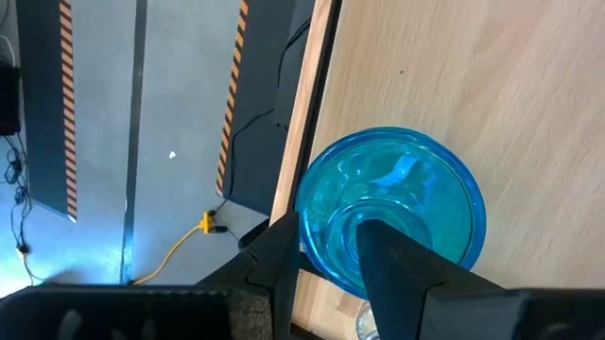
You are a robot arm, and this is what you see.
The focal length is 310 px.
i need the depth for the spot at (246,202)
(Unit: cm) 141.9
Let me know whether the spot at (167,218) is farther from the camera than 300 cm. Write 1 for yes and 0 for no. 0
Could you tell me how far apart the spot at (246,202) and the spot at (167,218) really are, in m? 0.548
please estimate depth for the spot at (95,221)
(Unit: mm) 1933
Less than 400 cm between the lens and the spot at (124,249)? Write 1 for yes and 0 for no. 1
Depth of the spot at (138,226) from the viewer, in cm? 177.8
